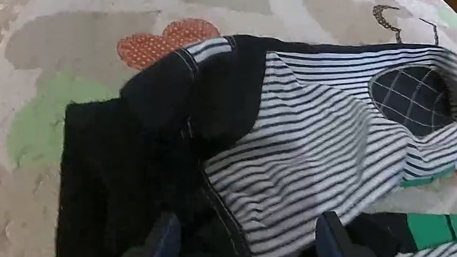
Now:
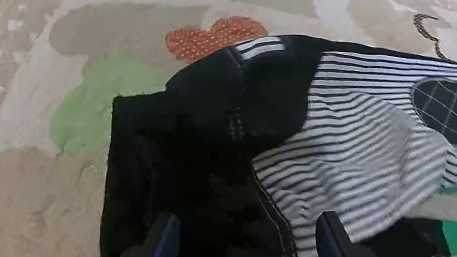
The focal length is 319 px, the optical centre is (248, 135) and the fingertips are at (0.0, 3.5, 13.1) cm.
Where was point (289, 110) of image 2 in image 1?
[240, 112]
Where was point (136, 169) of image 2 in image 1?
[88, 180]
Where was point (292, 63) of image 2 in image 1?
[242, 63]
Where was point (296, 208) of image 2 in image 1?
[248, 211]
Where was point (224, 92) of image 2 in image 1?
[177, 96]
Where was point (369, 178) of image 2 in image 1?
[325, 176]
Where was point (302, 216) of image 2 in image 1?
[255, 220]
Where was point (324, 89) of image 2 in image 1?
[280, 85]
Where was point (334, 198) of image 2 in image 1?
[288, 198]
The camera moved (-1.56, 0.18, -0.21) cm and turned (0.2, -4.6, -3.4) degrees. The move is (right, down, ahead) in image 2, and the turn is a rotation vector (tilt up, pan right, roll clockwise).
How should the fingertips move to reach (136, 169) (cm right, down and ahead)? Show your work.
In image 1: (88, 180)
Lens distortion: too large to triangulate
Depth ≈ 15.4 cm
Right of the camera ≈ -5.7 cm
Down from the camera ≈ 1.7 cm
Offset = (right, down, depth) - fingertips = (-5.7, 1.7, 15.4) - (0.0, 3.5, 13.1) = (-5.7, -1.8, 2.3) cm
Between the fingers? no
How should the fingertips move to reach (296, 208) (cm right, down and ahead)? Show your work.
In image 1: (248, 211)
Lens distortion: small
With the camera's turn undone = (248, 211) rotated by (-0.2, 4.6, 3.4) degrees = (269, 213)
Parallax in x = 269 - 296 = -27 px
Pixels from centre = 269 - 248 = 21 px
Depth = (focal length * move right - pixels from centre * move ahead) / parallax = (319 * (-1.56) - 21 * (-0.21)) / (-27) = (-497.64 - (-4.41)) / (-27) = -493.23 / (-27) = 18.3 cm
Right of the camera = (x - centre x) * depth / focal length = (296 - 248) * 18.3 / 319 = 2.8 cm
Down from the camera = (y - centre y) * depth / focal length = (208 - 135) * 18.3 / 319 = 4.2 cm
Offset = (right, down, depth) - fingertips = (2.8, 4.2, 18.3) - (0.0, 3.5, 13.1) = (2.8, 0.7, 5.2) cm
Between the fingers? no
